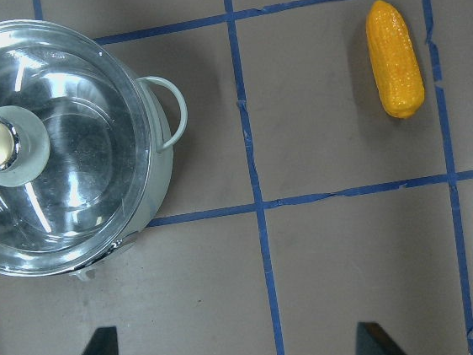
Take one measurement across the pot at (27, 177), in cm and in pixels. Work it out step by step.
Actual span: about 23.5 cm
Edges: (60, 26), (60, 272)
Span in pixels = 272 - 26 = 246 px
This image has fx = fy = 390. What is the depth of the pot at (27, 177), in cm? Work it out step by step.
Depth = focal length * actual span / span in pixels = 390 * 23.5 / 246 = 37.3 cm
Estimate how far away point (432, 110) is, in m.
0.47
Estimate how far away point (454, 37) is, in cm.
46.7
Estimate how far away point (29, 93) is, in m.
0.44
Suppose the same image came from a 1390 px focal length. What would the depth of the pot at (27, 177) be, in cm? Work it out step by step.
Depth = focal length * actual span / span in pixels = 1390 * 23.5 / 246 = 132.8 cm
